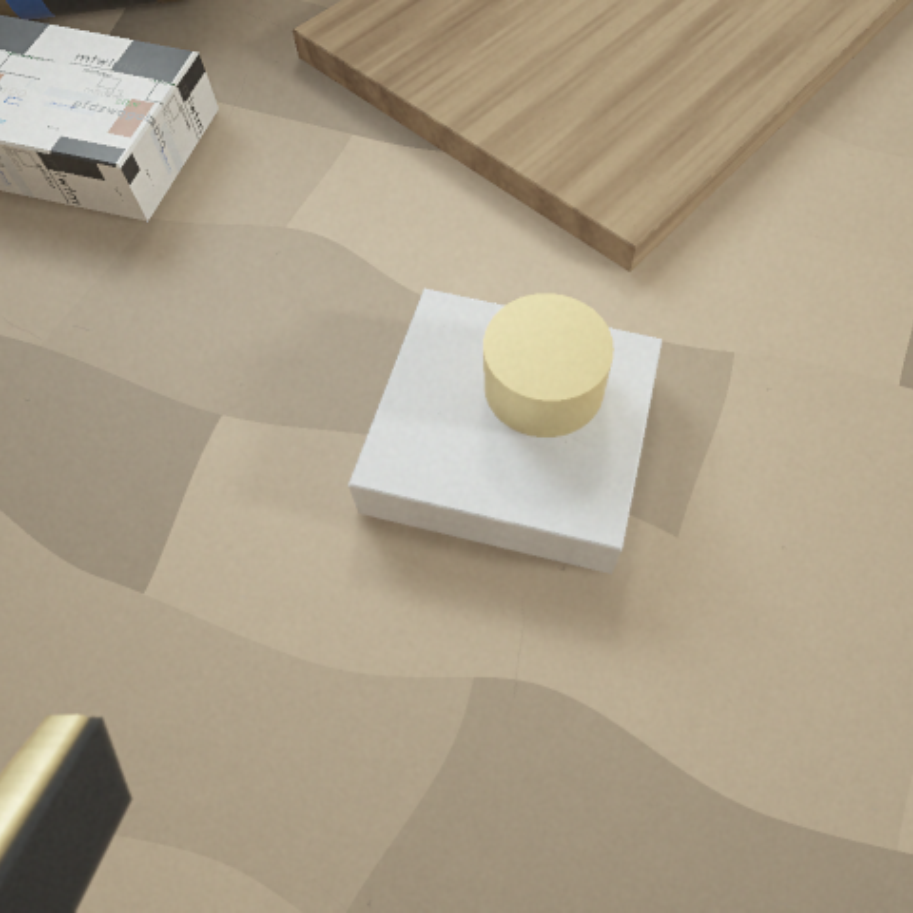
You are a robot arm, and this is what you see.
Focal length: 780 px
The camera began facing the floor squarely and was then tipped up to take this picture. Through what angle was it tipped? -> 28°
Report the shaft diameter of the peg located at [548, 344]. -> 1.3 inches
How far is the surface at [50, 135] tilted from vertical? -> 90°
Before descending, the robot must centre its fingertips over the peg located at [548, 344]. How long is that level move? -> 4.1 inches
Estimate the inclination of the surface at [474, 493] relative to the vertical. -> 90°
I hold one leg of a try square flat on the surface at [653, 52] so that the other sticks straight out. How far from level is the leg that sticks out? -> 90°
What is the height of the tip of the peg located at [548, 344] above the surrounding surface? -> 0.7 inches
